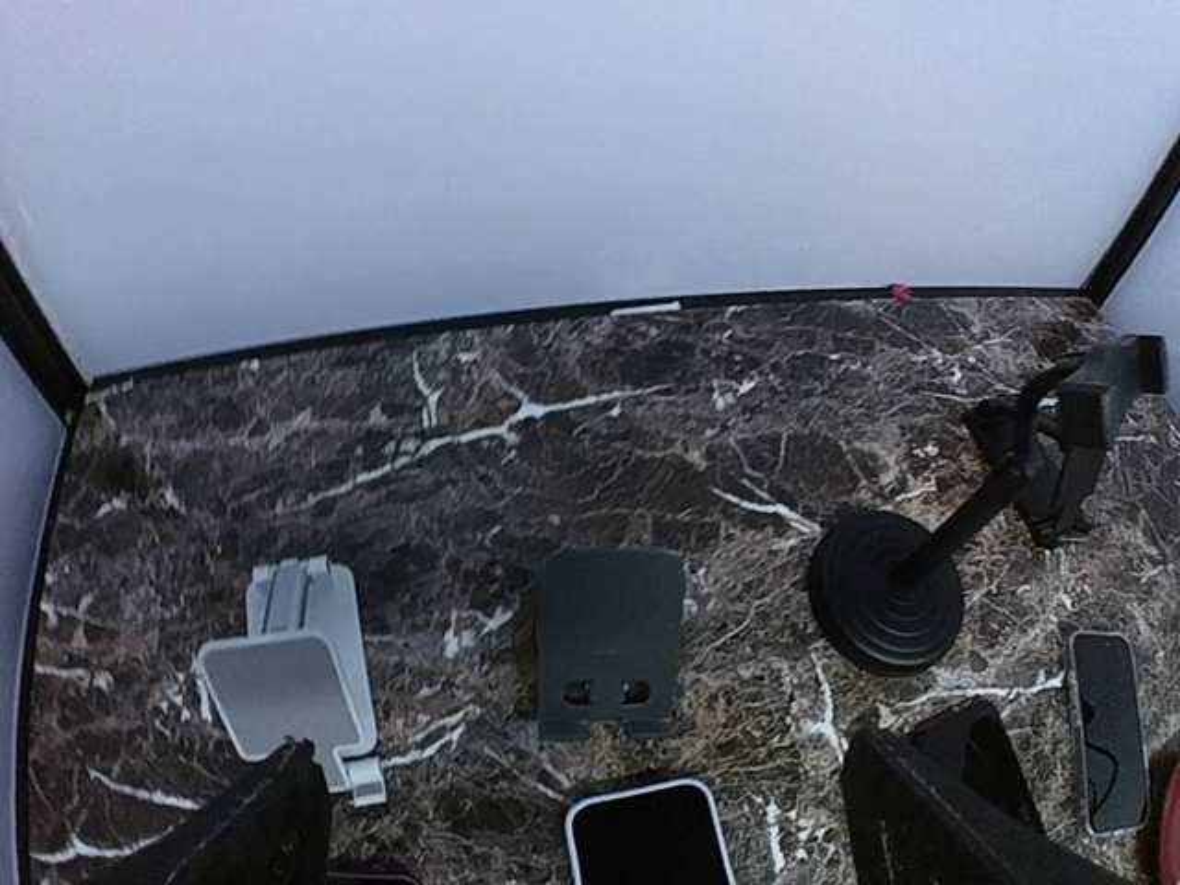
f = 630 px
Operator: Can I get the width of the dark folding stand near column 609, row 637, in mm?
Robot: roughly 68mm
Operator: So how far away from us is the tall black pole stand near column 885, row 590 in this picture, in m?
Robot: Approximately 0.35m.
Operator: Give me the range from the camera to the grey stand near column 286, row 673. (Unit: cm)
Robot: Around 24cm.
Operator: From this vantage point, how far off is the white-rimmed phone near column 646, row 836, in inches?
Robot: 10in from the camera.
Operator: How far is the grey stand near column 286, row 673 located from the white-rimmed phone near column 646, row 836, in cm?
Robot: Approximately 18cm.
